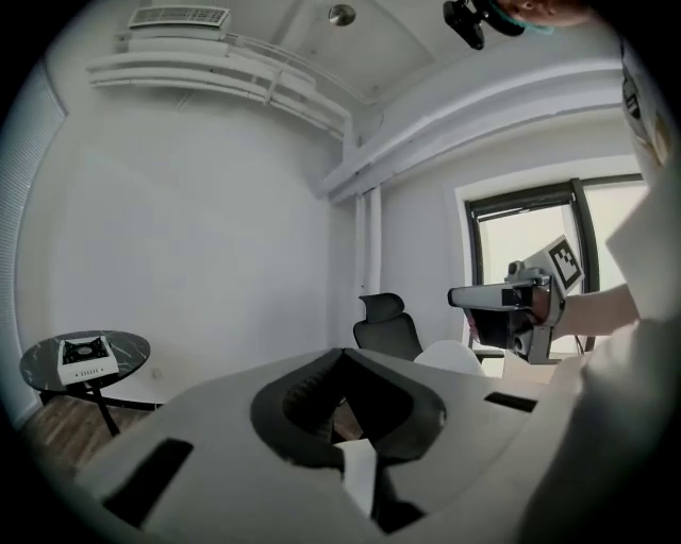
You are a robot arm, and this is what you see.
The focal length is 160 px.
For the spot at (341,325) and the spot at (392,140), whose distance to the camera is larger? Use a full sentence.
In this photo, of the spot at (341,325) and the spot at (392,140), the more distant one is the spot at (341,325).

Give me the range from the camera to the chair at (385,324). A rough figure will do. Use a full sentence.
The range from the camera to the chair at (385,324) is 3 feet.

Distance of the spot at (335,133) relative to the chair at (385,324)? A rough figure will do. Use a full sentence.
The segment joining the chair at (385,324) and the spot at (335,133) has a length of 6 feet.

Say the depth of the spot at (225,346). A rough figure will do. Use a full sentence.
The spot at (225,346) has a depth from the camera of 3 feet.

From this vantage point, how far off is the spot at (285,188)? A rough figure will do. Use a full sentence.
The camera sees the spot at (285,188) at a depth of 5 feet.

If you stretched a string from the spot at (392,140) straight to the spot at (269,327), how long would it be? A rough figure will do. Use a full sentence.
distance from the spot at (392,140) to the spot at (269,327) is roughly 5 feet

